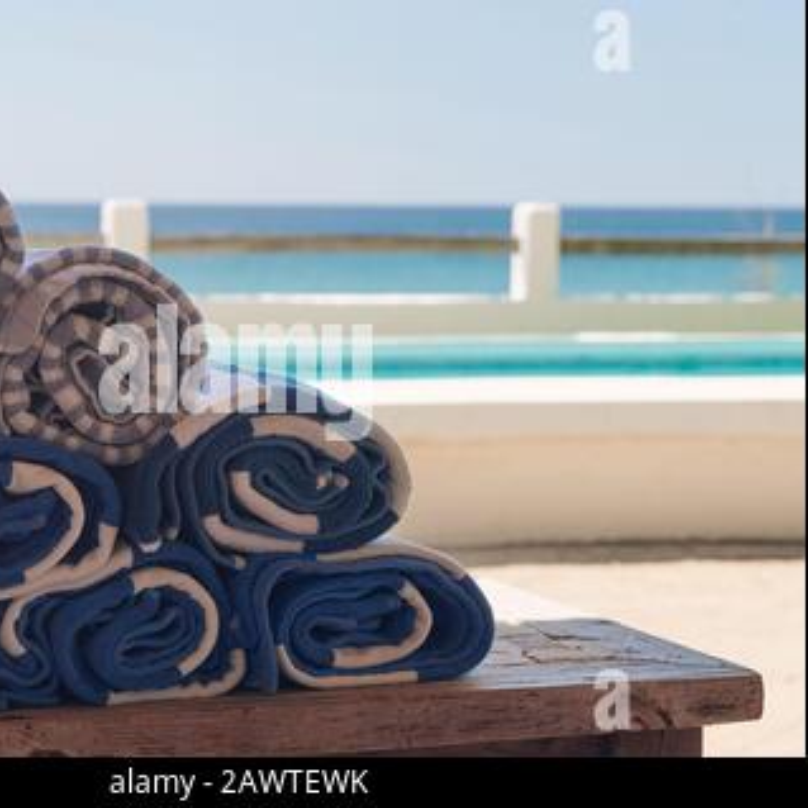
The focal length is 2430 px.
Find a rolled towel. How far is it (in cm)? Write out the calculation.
Location: (267, 474)
Edges: (120, 482), (406, 467)
Size in pixels = sqrt((406 - 120)^2 + (482 - 467)^2) = 286 px
True size: about 14.9 cm
Depth = focal length * true size / size in pixels = 2430 * 14.9 / 286 = 126.6 cm
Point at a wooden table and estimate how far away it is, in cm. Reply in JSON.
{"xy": [363, 723], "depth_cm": 124.5}
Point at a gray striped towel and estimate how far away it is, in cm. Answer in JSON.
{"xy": [77, 358], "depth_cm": 123.2}
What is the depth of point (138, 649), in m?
1.245
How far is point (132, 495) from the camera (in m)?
1.241
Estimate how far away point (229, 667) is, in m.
1.260
